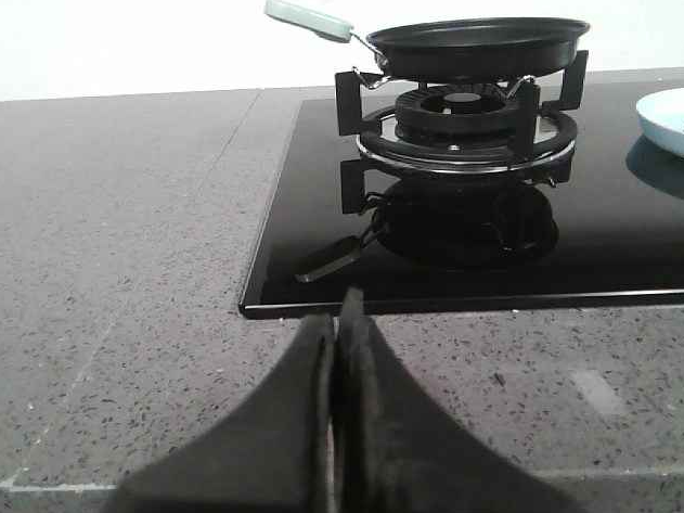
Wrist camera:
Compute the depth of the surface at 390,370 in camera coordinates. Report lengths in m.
0.093 m
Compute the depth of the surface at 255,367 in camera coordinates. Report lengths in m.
0.220 m
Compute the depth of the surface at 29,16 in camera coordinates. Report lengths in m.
0.647 m
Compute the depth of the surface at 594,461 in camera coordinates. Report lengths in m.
0.173 m
